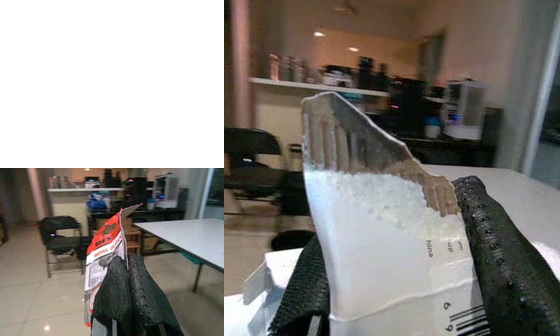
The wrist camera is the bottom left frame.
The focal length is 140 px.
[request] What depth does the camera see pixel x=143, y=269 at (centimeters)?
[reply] 7.7 cm
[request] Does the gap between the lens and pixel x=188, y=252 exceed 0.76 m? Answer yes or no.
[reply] no
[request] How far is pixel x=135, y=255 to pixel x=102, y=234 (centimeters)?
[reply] 7.8 cm
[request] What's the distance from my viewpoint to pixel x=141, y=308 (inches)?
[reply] 2.2 in
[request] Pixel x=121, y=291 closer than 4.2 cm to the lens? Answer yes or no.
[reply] no
